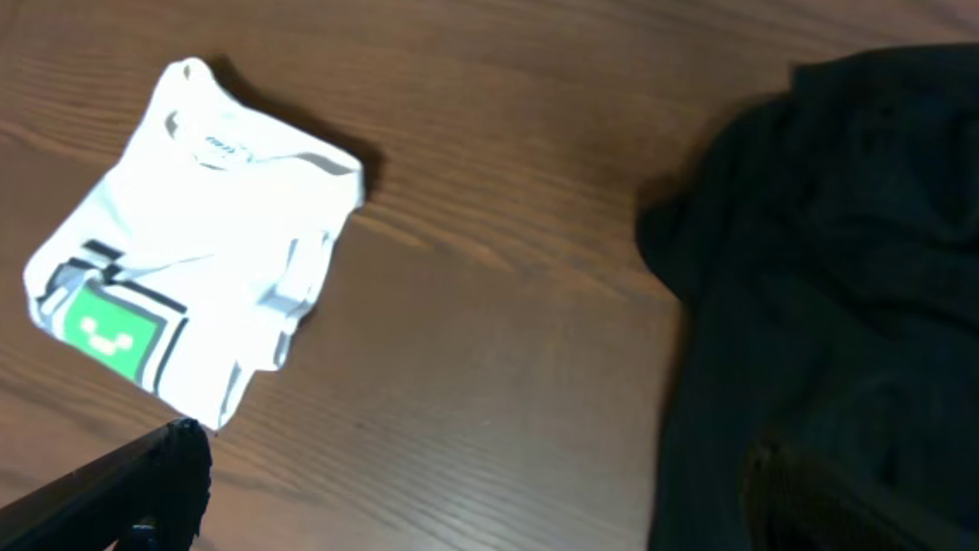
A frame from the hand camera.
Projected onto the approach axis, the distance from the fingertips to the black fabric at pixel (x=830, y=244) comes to twenty-four centimetres.
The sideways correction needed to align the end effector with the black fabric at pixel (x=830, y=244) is twenty-two centimetres right.
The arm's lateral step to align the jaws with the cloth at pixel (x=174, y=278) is twenty centimetres left.
